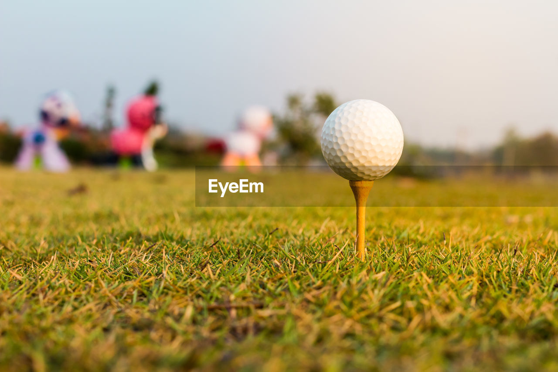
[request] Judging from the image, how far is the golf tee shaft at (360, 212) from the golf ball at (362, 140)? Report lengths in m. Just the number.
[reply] 0.04
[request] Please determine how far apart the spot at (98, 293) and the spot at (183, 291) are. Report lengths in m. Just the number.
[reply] 0.04
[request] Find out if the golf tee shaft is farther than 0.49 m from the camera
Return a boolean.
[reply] false
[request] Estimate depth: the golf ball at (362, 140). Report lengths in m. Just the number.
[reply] 0.25
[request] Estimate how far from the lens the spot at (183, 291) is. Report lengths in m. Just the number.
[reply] 0.23
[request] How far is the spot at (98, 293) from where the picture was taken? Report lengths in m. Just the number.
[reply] 0.23
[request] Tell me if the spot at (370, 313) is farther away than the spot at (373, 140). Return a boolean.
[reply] false
